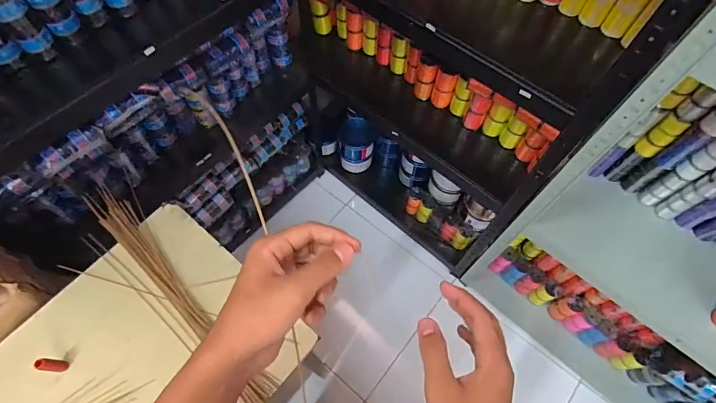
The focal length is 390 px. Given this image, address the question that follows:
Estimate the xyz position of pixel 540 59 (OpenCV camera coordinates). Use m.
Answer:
(0.377, -0.293, 0.826)

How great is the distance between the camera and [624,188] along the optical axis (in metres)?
0.973

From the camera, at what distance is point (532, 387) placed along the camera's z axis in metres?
1.324

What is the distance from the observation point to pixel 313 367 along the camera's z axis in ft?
4.173

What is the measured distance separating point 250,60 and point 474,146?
0.641m

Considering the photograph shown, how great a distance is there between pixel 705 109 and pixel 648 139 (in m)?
0.118

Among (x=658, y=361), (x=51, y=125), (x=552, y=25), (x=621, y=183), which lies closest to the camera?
(x=51, y=125)

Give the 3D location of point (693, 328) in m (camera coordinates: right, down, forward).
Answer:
(0.702, 0.266, 0.842)

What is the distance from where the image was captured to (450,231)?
1382 millimetres

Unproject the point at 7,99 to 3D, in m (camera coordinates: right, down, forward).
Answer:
(-0.614, -0.178, 0.668)

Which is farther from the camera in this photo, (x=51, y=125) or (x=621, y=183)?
(x=621, y=183)

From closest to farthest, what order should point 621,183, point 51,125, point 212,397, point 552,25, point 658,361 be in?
point 212,397 → point 51,125 → point 552,25 → point 621,183 → point 658,361

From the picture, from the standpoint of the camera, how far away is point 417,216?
1.461 meters

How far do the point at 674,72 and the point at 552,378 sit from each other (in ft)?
3.646

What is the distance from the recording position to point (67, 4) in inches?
25.73

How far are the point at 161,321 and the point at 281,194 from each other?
0.870m

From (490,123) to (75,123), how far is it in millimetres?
911

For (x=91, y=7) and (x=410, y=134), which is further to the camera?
(x=410, y=134)

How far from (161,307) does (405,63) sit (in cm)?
84.8

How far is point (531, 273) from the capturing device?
1281mm

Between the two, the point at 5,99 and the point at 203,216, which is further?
the point at 203,216

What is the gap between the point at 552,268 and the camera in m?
1.229

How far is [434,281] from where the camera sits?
1.491m
